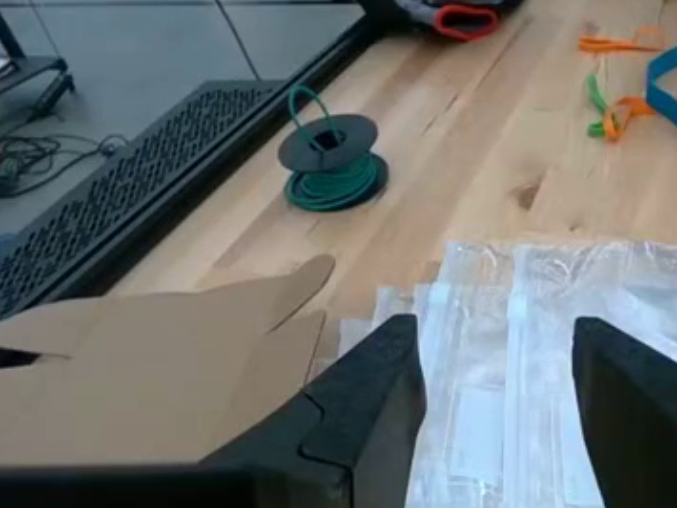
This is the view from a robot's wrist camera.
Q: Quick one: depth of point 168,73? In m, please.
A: 2.801 m
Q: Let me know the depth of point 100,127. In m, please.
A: 2.558 m
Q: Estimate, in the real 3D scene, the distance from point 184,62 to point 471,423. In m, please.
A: 2.849 m
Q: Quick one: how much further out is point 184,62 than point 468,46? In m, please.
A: 2.293 m
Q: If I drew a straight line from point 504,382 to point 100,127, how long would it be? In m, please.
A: 2.548 m
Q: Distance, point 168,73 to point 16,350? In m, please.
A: 2.664 m
